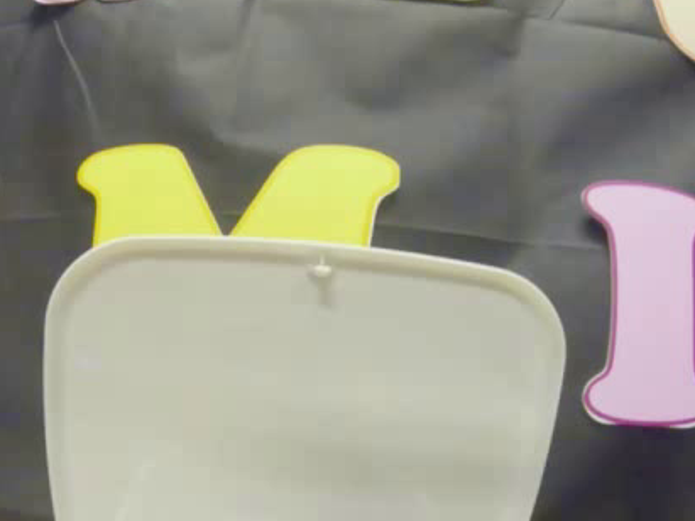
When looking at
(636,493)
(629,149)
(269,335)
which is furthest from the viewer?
(629,149)

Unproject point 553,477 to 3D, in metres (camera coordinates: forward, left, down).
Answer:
(0.507, -0.228, 0.250)

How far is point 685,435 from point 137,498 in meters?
0.598

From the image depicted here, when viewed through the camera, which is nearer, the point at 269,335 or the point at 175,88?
the point at 269,335

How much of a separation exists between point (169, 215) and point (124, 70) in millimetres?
250

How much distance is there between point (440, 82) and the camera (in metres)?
0.617

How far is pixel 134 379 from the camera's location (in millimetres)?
171

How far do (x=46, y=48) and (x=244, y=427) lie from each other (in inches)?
27.85

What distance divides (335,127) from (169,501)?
50.6cm

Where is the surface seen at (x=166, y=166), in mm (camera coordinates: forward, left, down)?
(575, 194, -128)

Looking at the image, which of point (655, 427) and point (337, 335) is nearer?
point (337, 335)

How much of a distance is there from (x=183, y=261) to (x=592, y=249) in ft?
1.637

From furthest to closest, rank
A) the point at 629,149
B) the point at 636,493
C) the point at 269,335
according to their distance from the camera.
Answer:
the point at 629,149
the point at 636,493
the point at 269,335

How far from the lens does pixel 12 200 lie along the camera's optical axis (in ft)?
1.832

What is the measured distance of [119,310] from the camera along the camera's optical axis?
0.170 m

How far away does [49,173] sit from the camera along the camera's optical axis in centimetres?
56.8

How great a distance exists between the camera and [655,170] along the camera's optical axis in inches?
22.75

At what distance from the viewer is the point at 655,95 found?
0.605 m

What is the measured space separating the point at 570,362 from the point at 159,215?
1.535 feet

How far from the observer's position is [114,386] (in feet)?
0.556

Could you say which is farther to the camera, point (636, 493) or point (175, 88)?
point (175, 88)

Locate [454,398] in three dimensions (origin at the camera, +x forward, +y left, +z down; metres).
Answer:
(0.188, -0.039, 0.056)

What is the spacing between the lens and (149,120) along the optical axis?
0.592m
